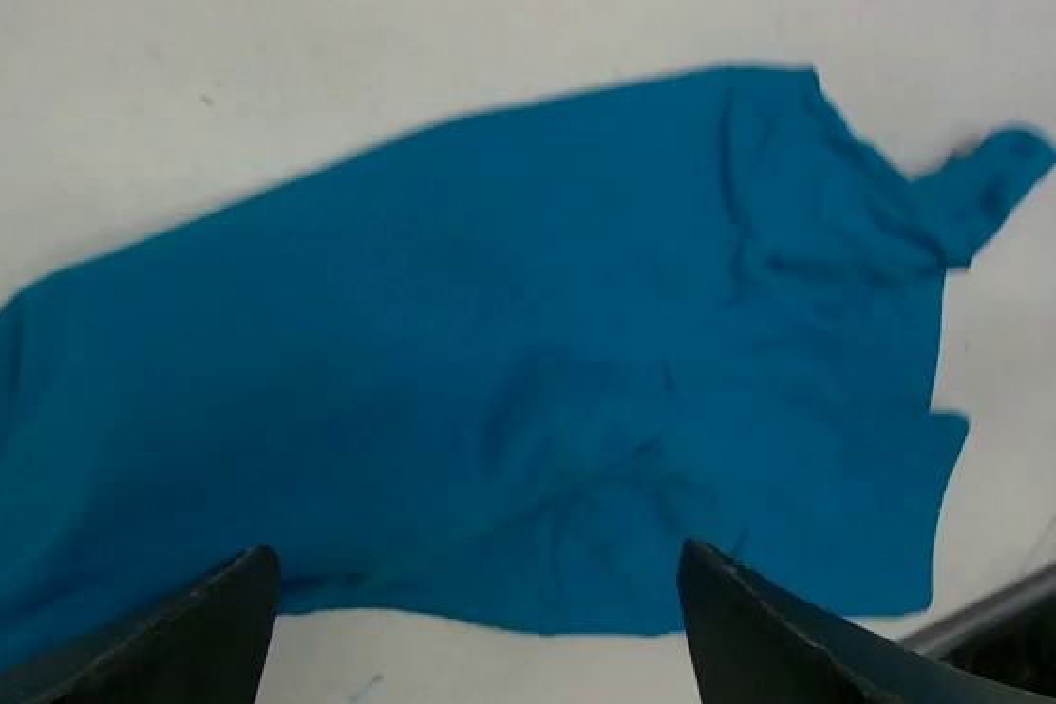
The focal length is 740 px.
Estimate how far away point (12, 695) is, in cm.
7.7
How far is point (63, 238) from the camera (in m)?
0.216
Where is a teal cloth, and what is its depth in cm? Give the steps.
Position in the image: (519, 350)
Edge pixels: (452, 122), (496, 625)
Apparent size = sqrt((496 - 452)**2 + (625 - 122)**2) = 505 px
Physical size ~ 19.4 cm
Depth = focal length * physical size / apparent size = 740 * 19.4 / 505 = 28.4 cm
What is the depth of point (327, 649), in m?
0.266
